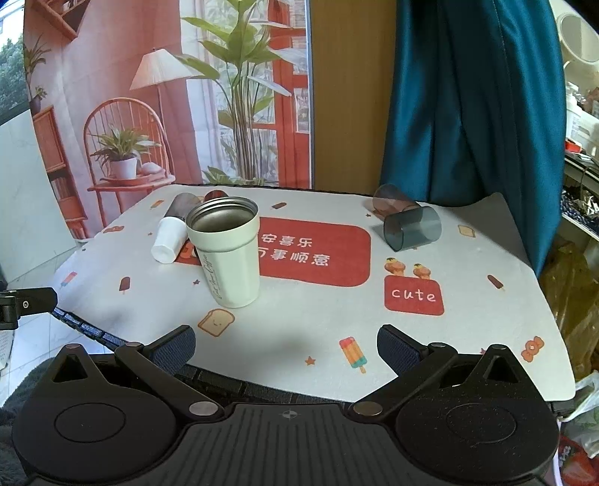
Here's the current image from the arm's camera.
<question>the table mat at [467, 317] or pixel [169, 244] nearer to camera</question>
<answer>The table mat at [467, 317].</answer>
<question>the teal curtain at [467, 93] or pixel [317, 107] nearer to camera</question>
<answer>The teal curtain at [467, 93].</answer>
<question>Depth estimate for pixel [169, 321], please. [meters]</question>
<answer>0.40 meters.</answer>
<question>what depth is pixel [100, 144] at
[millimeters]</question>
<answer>786 millimeters.</answer>
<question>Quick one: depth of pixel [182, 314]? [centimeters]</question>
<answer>41 centimeters.</answer>
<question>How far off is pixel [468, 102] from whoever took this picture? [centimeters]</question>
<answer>39 centimeters.</answer>
